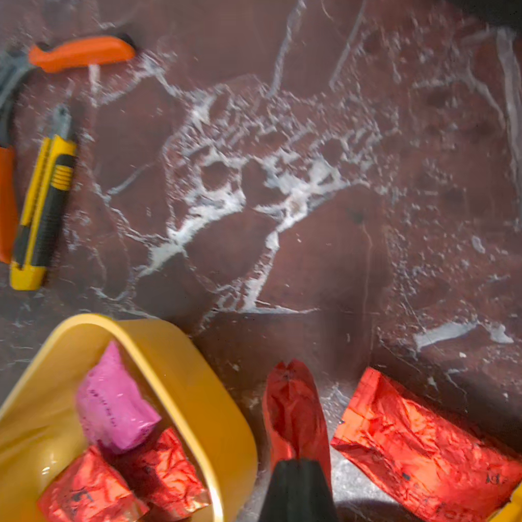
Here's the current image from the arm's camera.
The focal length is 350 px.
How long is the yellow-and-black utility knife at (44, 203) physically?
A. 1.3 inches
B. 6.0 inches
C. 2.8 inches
B.
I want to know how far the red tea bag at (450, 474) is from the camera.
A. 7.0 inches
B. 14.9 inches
A.
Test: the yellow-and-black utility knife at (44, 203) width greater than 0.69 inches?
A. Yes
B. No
A.
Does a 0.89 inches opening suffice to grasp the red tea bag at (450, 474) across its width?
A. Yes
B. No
B.
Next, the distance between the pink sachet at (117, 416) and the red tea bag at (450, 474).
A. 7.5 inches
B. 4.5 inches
A.
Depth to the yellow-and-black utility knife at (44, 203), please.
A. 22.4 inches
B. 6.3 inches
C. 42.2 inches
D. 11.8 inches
D.
